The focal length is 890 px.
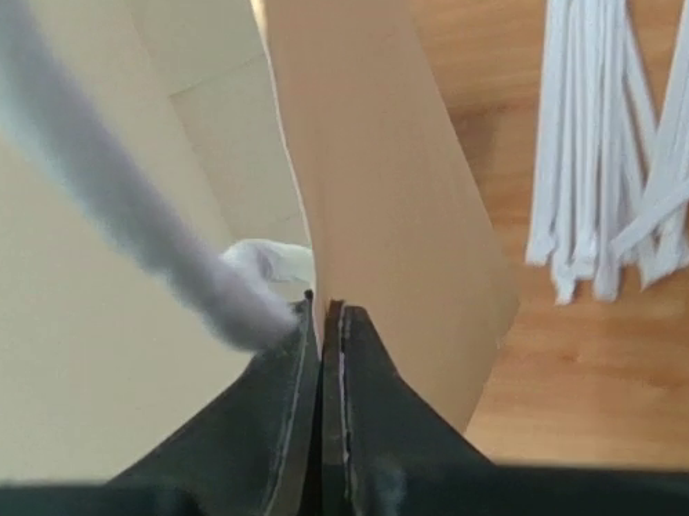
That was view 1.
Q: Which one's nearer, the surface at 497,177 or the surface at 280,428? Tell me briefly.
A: The surface at 280,428 is nearer the lens.
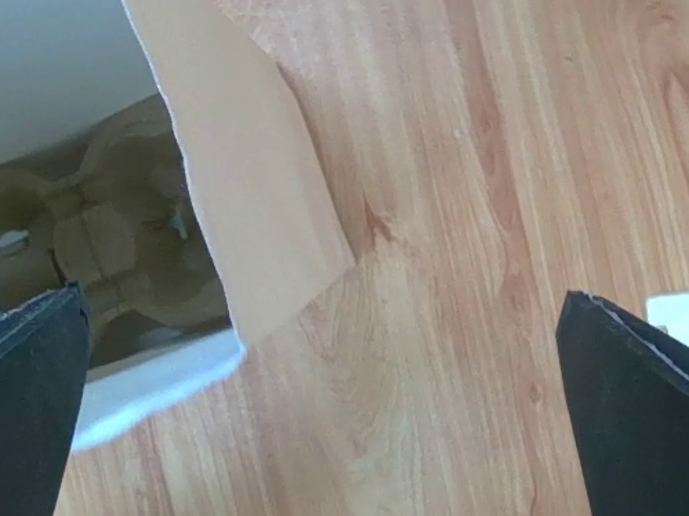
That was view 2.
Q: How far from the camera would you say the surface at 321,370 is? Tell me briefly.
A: 0.454 metres or so.
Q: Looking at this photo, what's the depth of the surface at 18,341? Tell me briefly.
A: It's about 0.121 metres away.
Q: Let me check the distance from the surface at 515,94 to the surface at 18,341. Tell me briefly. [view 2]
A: About 0.353 metres apart.
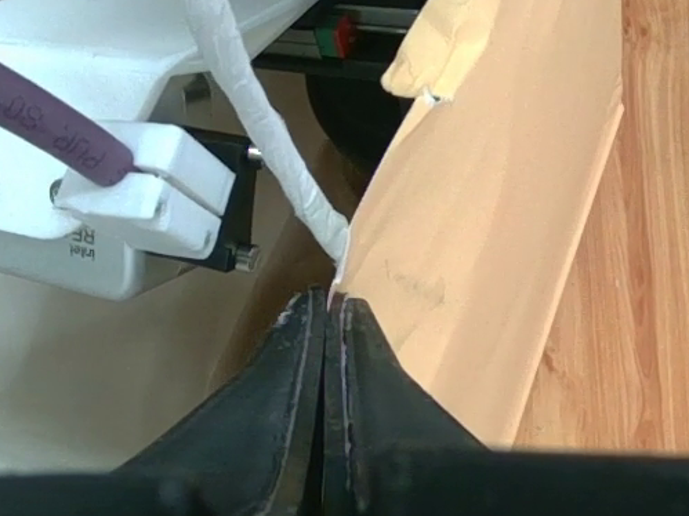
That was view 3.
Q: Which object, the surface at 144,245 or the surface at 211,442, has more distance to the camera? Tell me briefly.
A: The farther one is the surface at 144,245.
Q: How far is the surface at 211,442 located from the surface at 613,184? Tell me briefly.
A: The distance is about 0.443 metres.
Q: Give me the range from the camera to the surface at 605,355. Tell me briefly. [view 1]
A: Its depth is about 0.555 metres.
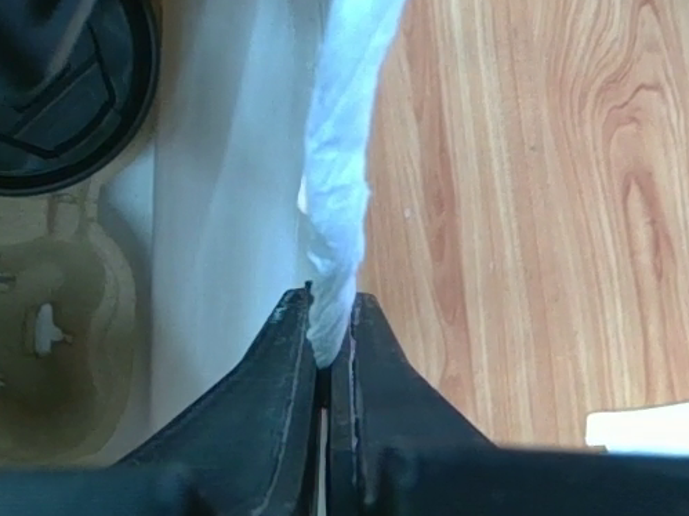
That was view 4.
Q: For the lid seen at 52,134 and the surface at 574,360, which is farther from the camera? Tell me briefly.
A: The more distant is the surface at 574,360.
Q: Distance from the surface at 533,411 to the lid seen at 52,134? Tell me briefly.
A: About 0.241 metres.
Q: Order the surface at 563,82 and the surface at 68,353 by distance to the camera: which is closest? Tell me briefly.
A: the surface at 68,353
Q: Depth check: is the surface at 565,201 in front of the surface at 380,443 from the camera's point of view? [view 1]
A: nope
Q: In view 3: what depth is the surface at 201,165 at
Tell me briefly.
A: Its depth is about 0.145 metres.
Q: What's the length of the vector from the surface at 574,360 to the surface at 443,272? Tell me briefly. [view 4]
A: Just about 0.072 metres.
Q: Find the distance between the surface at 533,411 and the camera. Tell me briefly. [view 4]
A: 0.406 metres, roughly.
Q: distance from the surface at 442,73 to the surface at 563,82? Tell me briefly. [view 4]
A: Approximately 0.056 metres.
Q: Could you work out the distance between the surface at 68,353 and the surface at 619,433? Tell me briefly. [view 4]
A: The distance is about 0.243 metres.
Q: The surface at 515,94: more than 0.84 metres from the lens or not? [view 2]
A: nope
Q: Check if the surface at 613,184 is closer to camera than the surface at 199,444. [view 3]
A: nope
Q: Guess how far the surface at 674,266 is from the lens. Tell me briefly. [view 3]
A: Approximately 0.501 metres.
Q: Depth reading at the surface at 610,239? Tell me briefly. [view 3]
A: Estimated at 0.490 metres.
